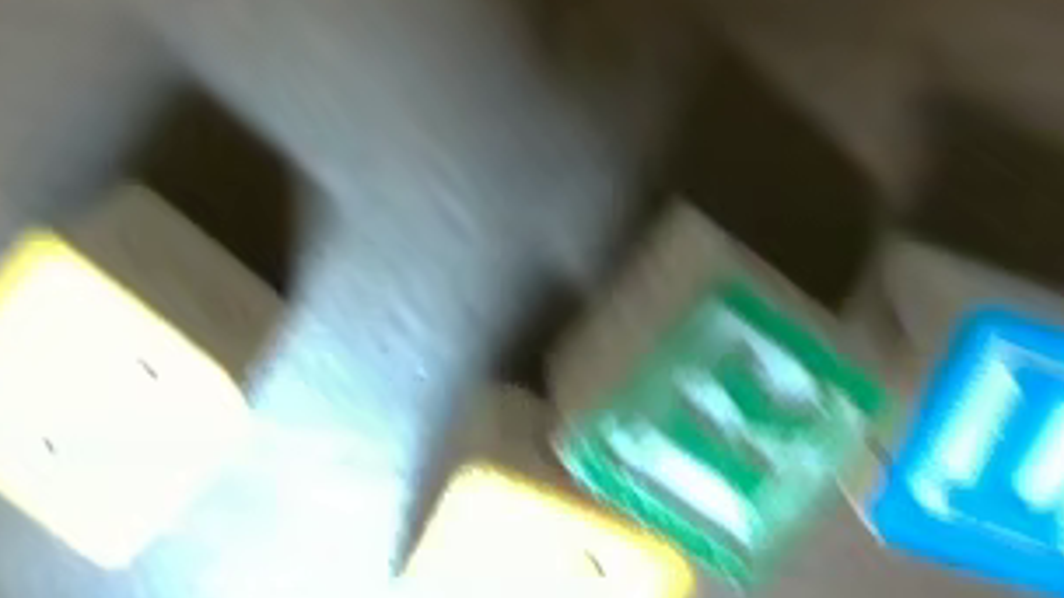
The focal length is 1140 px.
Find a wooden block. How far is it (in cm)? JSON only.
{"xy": [705, 375], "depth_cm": 12.8}
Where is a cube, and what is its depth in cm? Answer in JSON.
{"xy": [75, 386], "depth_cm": 13.0}
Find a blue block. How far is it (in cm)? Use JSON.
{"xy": [1055, 431], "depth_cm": 12.8}
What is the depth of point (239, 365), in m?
0.132
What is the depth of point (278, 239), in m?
0.155
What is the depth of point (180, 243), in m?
0.145
